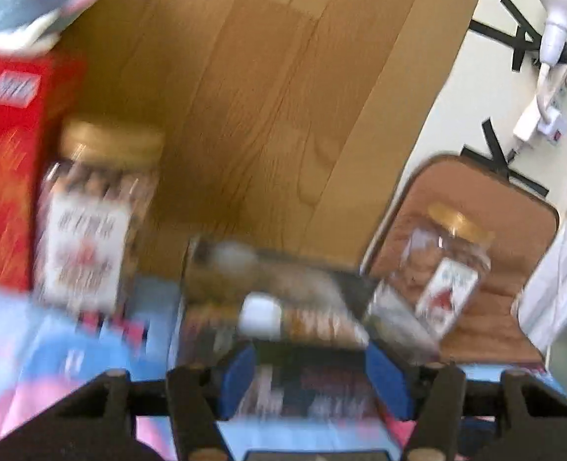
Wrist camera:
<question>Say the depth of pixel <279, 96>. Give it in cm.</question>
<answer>37.0 centimeters</answer>
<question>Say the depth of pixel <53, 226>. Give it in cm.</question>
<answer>23.1 centimeters</answer>
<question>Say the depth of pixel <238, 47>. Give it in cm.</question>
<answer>33.6 centimeters</answer>
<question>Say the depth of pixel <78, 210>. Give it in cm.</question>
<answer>23.4 centimeters</answer>
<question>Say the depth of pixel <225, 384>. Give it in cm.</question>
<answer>9.5 centimeters</answer>
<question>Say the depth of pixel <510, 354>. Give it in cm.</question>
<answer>46.5 centimeters</answer>
